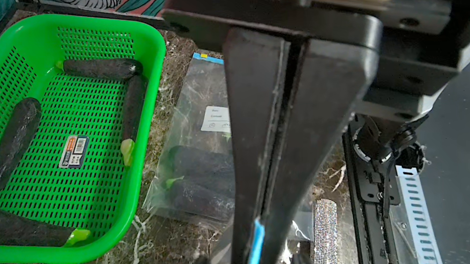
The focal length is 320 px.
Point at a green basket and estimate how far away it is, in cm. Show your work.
Pixel: (87, 196)
Edge pixels: (7, 262), (52, 14)
Size in pixels = sqrt((52 - 7)**2 + (262 - 14)**2) = 252 px
Physical size ~ 38.5 cm
Distance from the camera = focal length * physical size / size in pixels = 320 * 38.5 / 252 = 48.9 cm
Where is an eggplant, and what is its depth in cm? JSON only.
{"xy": [21, 128], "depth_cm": 51.4}
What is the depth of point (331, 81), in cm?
8.9
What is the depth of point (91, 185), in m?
0.50
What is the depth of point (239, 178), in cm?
9.6
